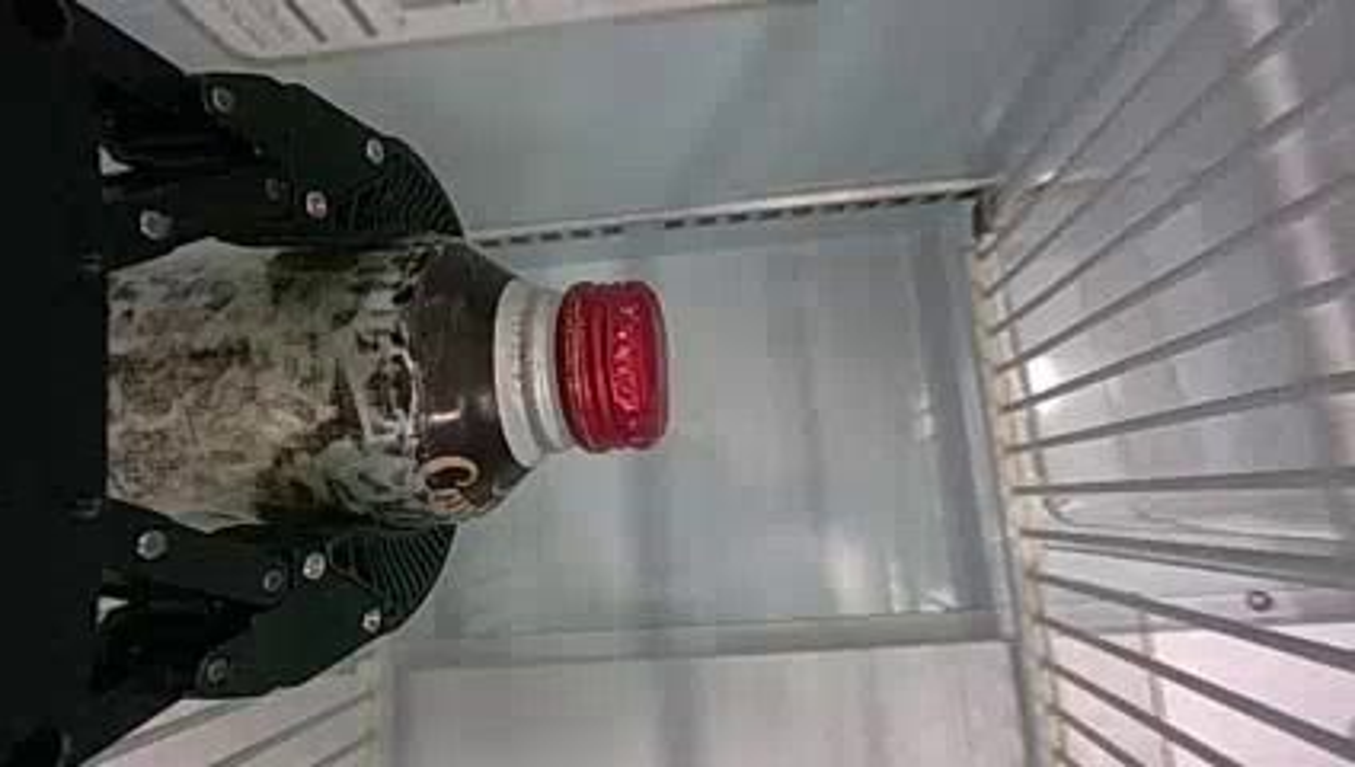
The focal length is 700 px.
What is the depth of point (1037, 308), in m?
0.252
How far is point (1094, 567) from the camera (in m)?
0.258
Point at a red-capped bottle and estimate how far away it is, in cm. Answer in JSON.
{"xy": [340, 385], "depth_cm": 12.7}
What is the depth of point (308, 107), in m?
0.124
